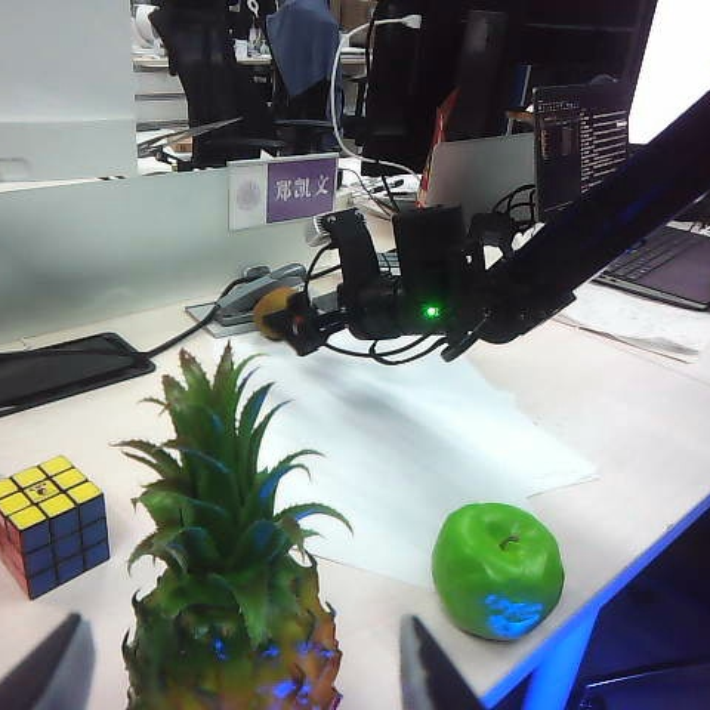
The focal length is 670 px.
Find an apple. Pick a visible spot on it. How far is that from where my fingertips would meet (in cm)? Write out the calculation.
Where the fingertips would meet: at (242, 626), depth ≈ 9.5 cm
Apple: at (497, 562), depth ≈ 40.3 cm
Forward = object depth − fingertip depth = 40.3 − 9.5 = 30.8 cm
Right of the fingertips ≈ 12.3 cm
Down from the fingertips ≈ 8.5 cm
Distance = √(forward² + right² + down²) = √(30.8² + 12.3² + 8.5²) = 34.2 cm
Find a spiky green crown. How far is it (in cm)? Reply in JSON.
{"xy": [222, 540], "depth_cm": 27.2}
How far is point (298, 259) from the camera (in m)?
0.970
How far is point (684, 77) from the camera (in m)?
1.237
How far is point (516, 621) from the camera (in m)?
0.406
